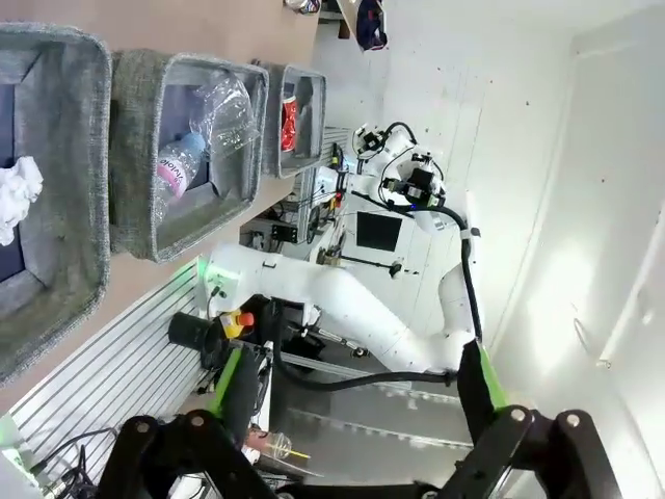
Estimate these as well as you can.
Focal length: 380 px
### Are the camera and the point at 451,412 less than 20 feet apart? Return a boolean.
True

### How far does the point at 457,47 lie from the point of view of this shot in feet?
10 feet.

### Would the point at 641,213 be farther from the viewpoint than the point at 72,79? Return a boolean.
True

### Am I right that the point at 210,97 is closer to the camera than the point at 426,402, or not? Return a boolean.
True

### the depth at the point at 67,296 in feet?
It's about 1 foot away.

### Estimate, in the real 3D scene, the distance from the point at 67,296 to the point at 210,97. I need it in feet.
Roughly 1 foot in a straight line.

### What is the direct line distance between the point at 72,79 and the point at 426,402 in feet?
roughly 13 feet

